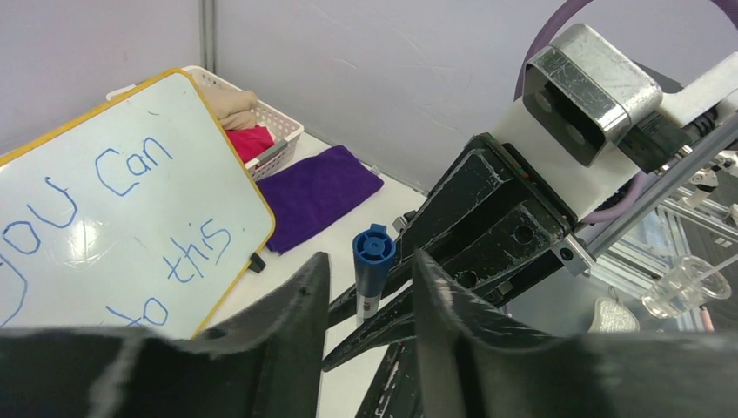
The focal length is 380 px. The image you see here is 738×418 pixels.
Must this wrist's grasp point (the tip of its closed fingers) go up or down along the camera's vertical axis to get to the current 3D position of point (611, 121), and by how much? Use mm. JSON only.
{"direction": "up", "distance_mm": 48}

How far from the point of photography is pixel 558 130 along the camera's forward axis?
15.2cm

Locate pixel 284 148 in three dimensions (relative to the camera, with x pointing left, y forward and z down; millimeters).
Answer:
(173, 716, -118)

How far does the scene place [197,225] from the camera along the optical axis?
0.493 meters

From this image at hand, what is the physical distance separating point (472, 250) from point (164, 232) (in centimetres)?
40.9

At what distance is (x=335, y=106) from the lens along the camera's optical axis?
88.6cm

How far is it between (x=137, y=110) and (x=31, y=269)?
0.635 ft

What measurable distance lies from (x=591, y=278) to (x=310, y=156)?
65.2cm

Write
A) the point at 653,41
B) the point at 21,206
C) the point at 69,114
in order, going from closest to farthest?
1. the point at 21,206
2. the point at 653,41
3. the point at 69,114

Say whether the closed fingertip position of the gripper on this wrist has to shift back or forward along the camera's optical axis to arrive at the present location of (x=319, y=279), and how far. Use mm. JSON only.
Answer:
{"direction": "back", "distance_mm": 34}

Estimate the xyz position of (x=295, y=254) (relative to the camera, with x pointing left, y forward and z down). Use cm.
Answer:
(13.5, 63.8, 7.5)

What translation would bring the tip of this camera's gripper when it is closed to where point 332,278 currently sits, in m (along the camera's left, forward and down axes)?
(0.070, 0.477, 0.094)

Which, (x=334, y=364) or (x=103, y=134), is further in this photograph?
(x=103, y=134)

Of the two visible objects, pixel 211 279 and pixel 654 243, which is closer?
pixel 211 279

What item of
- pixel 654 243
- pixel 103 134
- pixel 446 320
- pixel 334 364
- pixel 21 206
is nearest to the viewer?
pixel 446 320

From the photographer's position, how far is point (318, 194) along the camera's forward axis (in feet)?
2.397

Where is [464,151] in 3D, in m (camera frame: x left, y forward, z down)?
(-0.042, 0.178, -0.028)

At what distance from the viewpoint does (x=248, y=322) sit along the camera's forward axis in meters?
0.080

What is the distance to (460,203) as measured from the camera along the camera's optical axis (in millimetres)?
173

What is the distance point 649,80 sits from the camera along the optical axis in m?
0.123

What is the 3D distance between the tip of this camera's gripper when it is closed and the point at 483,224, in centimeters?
5.9

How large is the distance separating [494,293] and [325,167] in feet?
2.054

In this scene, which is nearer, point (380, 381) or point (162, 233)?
point (162, 233)

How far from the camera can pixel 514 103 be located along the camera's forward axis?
17.3 centimetres

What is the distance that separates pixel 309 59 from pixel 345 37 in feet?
0.354

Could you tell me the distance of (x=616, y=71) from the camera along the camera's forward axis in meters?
0.126

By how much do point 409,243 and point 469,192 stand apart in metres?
0.038
